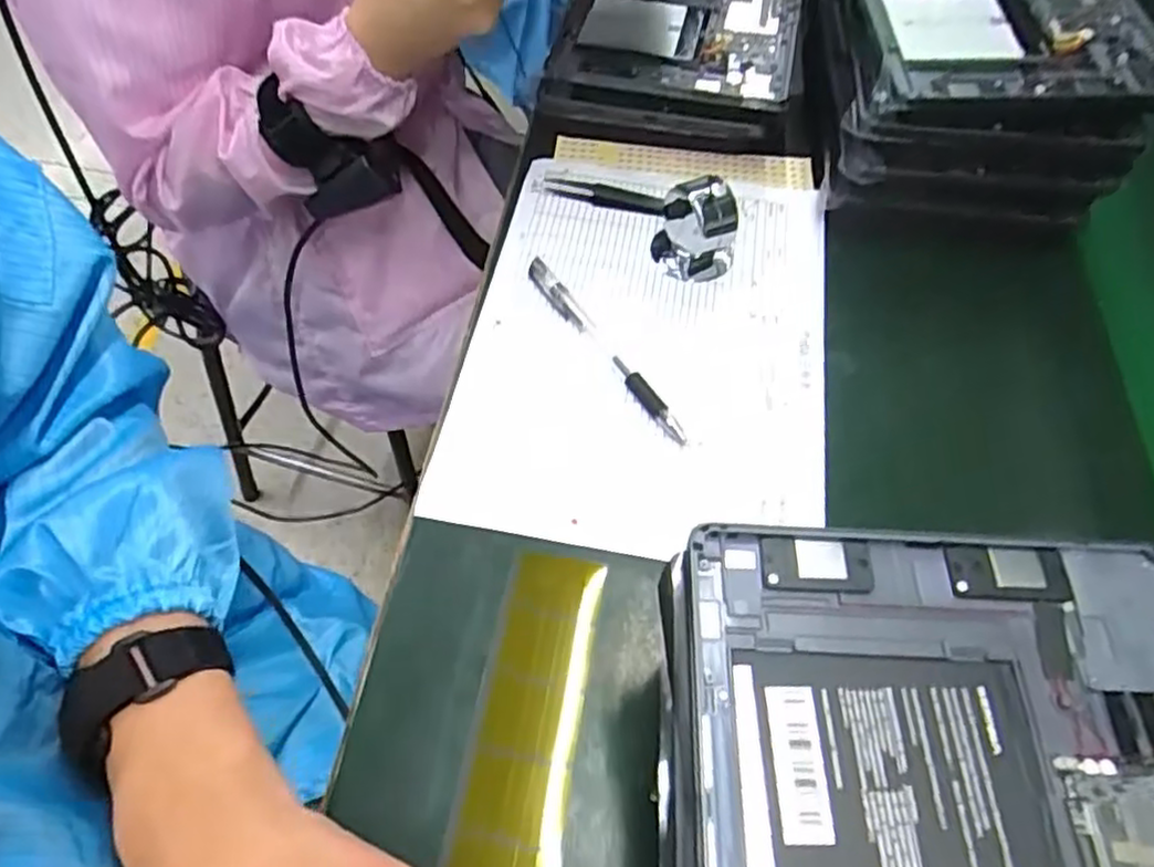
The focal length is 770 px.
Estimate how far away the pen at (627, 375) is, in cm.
45.7
